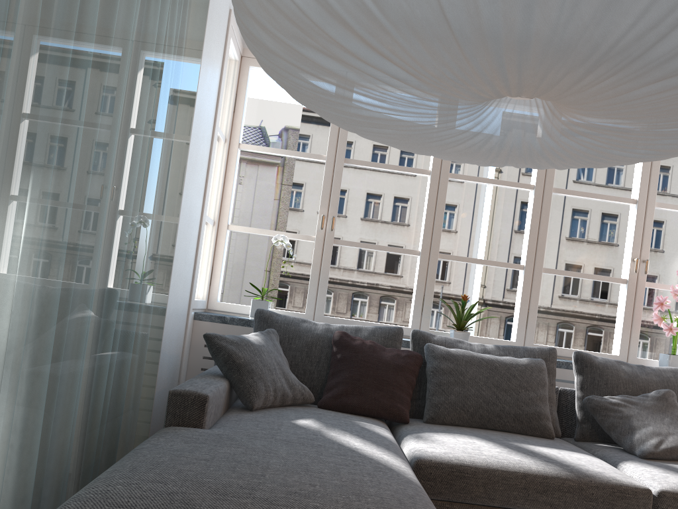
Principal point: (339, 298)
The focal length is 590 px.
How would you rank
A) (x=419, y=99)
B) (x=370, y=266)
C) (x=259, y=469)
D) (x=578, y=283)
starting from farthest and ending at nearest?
(x=370, y=266) > (x=578, y=283) > (x=259, y=469) > (x=419, y=99)

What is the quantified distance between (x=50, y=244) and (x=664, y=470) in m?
2.54

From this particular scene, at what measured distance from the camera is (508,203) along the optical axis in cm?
5297

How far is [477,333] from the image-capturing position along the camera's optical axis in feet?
175

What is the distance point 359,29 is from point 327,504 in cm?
111

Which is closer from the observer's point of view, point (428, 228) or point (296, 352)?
point (296, 352)

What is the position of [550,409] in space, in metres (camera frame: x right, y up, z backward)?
(1.12, -0.59, -3.09)

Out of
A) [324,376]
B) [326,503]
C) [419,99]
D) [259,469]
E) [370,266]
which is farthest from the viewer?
[370,266]

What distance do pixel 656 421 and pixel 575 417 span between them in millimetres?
430

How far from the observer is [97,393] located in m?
2.04

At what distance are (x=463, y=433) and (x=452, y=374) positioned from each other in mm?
344

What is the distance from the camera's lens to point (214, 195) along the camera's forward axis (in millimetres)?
17186

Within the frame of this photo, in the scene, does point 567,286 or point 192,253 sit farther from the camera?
point 567,286

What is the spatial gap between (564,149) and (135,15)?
1.42 m

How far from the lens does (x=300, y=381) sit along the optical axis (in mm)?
3003

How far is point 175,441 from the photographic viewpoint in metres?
1.91

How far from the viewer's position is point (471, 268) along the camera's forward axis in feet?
184

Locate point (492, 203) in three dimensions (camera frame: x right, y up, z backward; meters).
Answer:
(14.07, 8.65, -53.51)

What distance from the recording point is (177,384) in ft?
10.6

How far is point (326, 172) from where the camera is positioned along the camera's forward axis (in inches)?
149

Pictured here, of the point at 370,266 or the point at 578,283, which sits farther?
the point at 370,266

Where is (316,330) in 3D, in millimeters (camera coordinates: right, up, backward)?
(-119, -171, -3153)

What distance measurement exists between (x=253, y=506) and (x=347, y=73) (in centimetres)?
104
